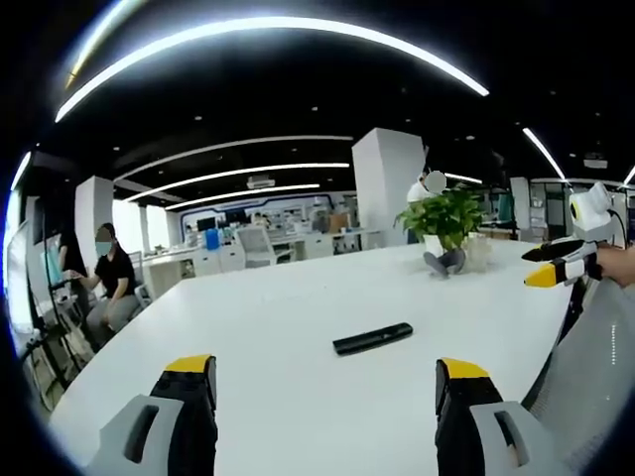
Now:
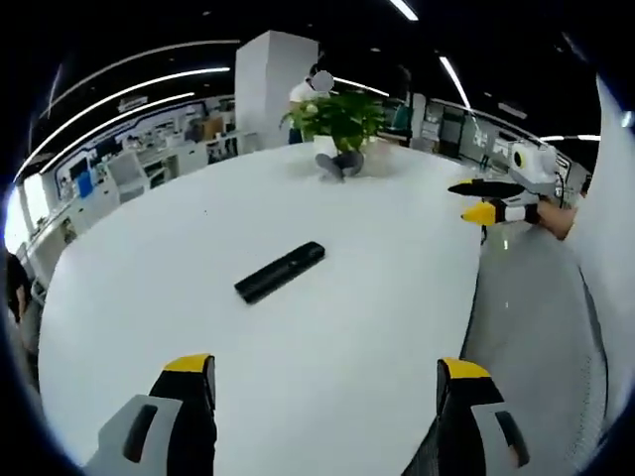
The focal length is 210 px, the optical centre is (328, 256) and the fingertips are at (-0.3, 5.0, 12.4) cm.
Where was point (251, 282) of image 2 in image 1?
[346, 342]
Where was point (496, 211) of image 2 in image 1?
[556, 270]
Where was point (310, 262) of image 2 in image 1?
[398, 336]
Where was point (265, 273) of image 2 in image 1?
[359, 338]
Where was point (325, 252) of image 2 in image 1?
[413, 331]
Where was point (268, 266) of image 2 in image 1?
[363, 334]
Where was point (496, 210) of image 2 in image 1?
[556, 269]
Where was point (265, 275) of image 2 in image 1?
[359, 339]
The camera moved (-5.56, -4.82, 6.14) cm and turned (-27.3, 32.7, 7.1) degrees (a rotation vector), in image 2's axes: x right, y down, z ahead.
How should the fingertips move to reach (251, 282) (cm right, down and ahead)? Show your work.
In image 1: (346, 342)
Lens distortion: too large to triangulate
Estimated depth ~ 27.2 cm
Right of the camera ~ -10.6 cm
Down from the camera ~ 3.5 cm
Offset = (right, down, depth) - fingertips = (-10.6, 3.5, 27.2) - (-0.3, 5.0, 12.4) = (-10.3, -1.5, 14.8) cm
Would the fingertips close on that exact spot? no
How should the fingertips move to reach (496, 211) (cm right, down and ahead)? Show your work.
In image 1: (556, 270)
Lens distortion: too large to triangulate
Estimated depth ~ 20.1 cm
Right of the camera ~ 21.4 cm
Down from the camera ~ -5.7 cm
Offset = (right, down, depth) - fingertips = (21.4, -5.7, 20.1) - (-0.3, 5.0, 12.4) = (21.7, -10.7, 7.7) cm
Would the fingertips close on that exact spot? no
